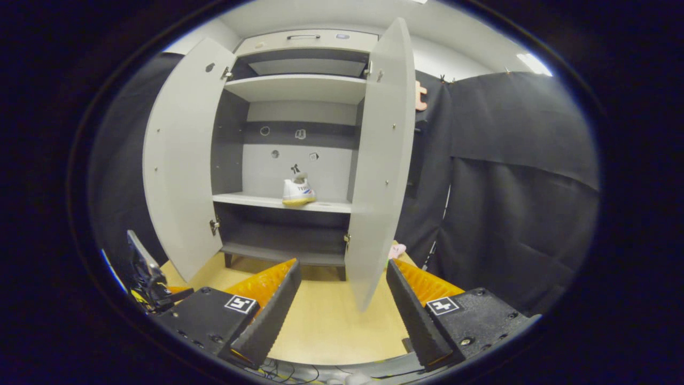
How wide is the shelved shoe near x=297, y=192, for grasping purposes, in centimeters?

8.0 cm

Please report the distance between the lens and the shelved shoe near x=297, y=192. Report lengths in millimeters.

428 mm

